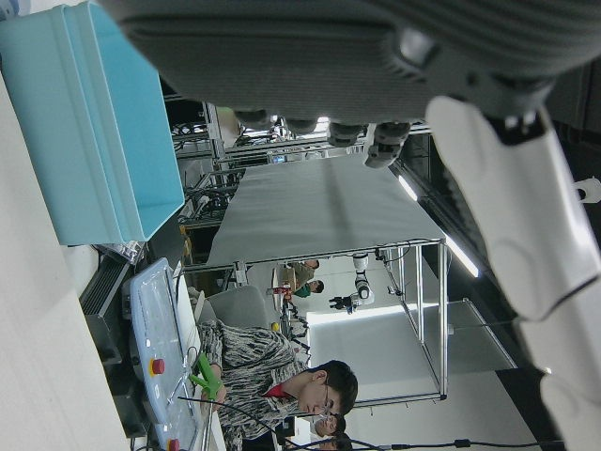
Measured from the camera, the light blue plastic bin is 56.5 centimetres away.
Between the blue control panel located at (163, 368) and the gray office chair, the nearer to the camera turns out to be the blue control panel.
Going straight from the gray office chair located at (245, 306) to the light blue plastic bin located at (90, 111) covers 156.7 centimetres.
